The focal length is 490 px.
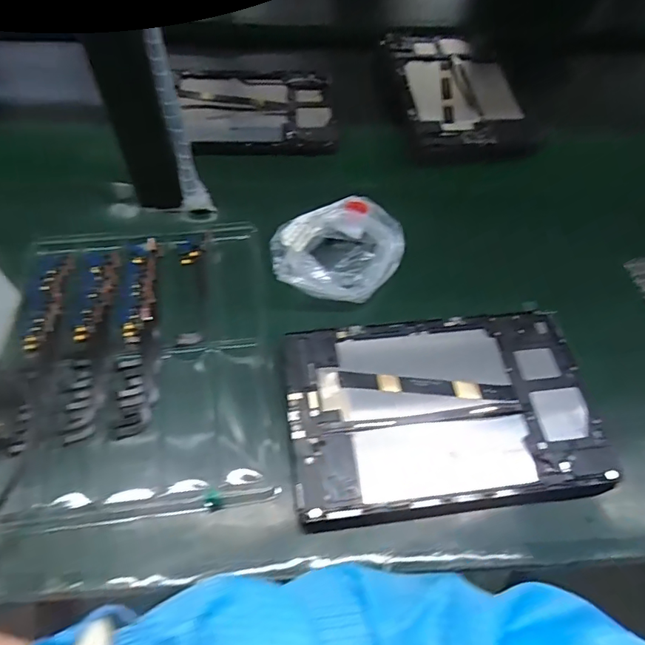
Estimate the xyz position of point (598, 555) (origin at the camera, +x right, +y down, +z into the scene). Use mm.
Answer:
(206, 174, 368)

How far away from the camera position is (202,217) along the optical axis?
1.699 ft

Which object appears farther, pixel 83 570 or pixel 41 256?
pixel 41 256

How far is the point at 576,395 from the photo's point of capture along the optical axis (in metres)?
0.396

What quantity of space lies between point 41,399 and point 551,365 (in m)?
0.421

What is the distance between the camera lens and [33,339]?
0.433 metres

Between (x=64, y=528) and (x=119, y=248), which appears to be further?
(x=119, y=248)

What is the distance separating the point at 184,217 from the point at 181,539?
1.022 ft

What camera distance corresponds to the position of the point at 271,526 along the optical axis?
1.206ft

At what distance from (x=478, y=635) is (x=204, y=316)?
316 millimetres

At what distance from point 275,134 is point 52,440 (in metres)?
0.400

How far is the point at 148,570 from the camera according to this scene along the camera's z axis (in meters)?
0.350

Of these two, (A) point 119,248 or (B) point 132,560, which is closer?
(B) point 132,560

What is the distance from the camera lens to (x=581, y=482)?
36.6 centimetres

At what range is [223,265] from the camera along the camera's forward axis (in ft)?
1.567

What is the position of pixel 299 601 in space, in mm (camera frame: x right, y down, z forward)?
(-12, 153, 270)

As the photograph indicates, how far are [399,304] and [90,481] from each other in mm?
570

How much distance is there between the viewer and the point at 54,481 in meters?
0.370

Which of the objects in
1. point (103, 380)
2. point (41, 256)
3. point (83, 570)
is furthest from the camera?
point (41, 256)

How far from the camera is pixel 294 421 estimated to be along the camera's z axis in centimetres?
37.6

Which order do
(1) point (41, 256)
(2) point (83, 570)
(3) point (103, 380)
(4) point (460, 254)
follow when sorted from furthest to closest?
(4) point (460, 254)
(1) point (41, 256)
(3) point (103, 380)
(2) point (83, 570)

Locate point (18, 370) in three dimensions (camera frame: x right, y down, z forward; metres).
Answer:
(-0.251, 0.039, 0.407)

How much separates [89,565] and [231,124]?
0.466 m
